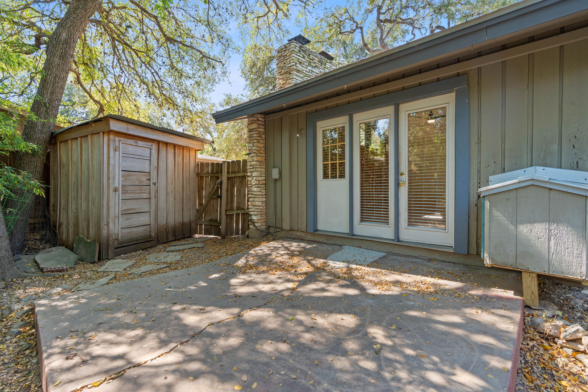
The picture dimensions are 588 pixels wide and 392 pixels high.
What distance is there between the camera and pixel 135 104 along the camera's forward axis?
322 inches

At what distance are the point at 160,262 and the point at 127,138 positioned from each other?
2220 mm

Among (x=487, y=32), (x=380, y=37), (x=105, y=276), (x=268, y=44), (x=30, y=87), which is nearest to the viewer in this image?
(x=487, y=32)

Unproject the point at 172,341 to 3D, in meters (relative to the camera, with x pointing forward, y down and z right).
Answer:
(1.76, 0.98, -0.82)

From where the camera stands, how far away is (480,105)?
3.11m

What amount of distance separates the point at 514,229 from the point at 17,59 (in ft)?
19.6

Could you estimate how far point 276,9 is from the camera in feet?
21.6

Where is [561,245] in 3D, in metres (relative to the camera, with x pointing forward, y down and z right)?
(2.05, 0.39, 2.11)

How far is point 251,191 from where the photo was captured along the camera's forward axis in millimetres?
5469

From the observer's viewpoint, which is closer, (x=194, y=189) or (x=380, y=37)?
(x=194, y=189)

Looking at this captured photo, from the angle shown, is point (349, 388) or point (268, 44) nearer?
point (349, 388)

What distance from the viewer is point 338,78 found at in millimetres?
3777

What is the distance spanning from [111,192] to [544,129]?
581 centimetres

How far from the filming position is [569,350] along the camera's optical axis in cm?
174

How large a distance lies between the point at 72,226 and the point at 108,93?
5211 millimetres

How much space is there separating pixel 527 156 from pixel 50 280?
19.1 ft

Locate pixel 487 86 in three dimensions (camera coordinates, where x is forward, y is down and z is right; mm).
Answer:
(3076, -1302, 2286)

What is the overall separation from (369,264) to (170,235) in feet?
13.2

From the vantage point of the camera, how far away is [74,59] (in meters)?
6.54

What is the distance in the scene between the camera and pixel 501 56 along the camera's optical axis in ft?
9.64

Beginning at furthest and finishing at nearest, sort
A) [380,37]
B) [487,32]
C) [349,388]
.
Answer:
[380,37], [487,32], [349,388]

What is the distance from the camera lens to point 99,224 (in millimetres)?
4172

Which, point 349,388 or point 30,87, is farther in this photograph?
point 30,87
